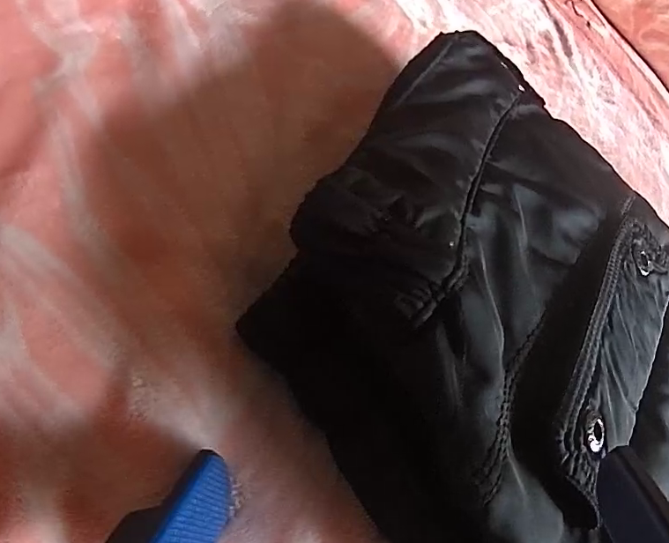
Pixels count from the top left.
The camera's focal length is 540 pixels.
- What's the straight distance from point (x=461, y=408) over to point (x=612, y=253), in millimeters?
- 100mm
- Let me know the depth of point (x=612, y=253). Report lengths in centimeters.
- 17.0cm
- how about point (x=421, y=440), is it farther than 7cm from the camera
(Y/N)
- Y
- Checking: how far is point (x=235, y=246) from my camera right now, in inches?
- 5.9in
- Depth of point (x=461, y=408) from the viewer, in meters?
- 0.106m
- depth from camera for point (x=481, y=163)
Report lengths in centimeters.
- 15.5cm
